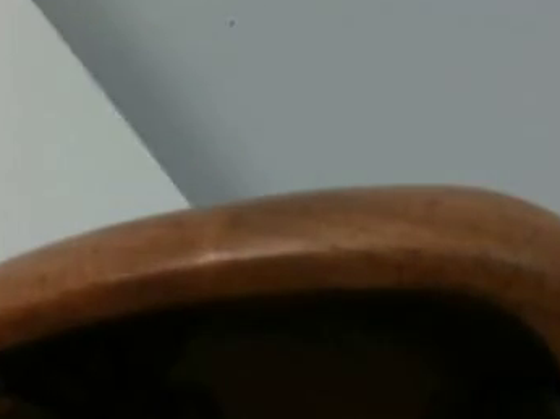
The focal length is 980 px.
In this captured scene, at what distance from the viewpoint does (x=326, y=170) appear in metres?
0.56

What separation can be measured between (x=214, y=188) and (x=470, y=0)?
0.22 meters

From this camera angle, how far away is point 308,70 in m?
0.51

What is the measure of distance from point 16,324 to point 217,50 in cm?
42.6

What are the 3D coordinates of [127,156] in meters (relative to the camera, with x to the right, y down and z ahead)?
(-0.084, -0.029, 0.536)

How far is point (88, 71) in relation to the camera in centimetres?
52.8

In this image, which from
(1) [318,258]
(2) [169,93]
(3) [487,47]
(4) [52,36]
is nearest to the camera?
(1) [318,258]

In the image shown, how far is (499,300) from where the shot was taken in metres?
0.11

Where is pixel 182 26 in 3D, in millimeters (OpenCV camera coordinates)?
(-52, -98, 524)

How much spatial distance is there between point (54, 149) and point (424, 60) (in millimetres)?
190

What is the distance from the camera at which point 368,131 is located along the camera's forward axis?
0.53m

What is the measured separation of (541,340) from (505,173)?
41.2cm

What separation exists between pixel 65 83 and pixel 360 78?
15.4cm

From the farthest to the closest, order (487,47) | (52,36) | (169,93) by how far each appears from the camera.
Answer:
1. (169,93)
2. (52,36)
3. (487,47)

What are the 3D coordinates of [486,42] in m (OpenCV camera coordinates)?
(0.094, -0.077, 0.460)

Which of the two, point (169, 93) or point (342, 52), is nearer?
point (342, 52)

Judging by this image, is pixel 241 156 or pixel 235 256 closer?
pixel 235 256

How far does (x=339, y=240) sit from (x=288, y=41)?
407mm

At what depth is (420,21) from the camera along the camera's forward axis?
0.47m

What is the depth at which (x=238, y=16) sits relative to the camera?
0.50 m

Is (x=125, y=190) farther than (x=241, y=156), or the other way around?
(x=241, y=156)

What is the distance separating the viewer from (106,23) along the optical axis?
54.2cm

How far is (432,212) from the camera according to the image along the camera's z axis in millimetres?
108
